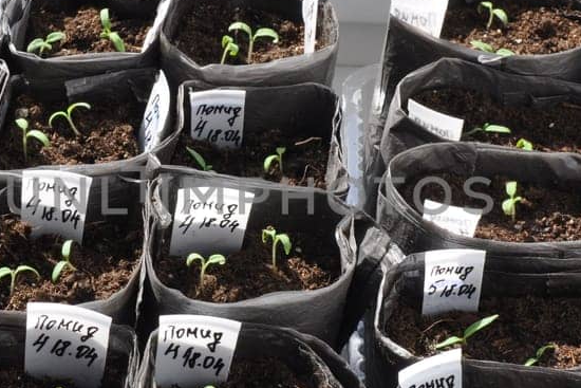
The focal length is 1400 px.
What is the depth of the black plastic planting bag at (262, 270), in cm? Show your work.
Edges: (145, 237), (355, 273)
Physical size ≈ 7.2 cm
Size in the image = √((355 − 145)² + (273 − 237)²) = 213 px
Depth = focal length × physical size / size in the image = 1400 × 7.2 / 213 = 47.3 cm
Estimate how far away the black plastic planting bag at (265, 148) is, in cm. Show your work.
Edges: (160, 156), (346, 185)
Physical size ≈ 7.1 cm
Size in the image = √((346 − 160)² + (185 − 156)²) = 188 px
Depth = focal length × physical size / size in the image = 1400 × 7.1 / 188 = 52.9 cm
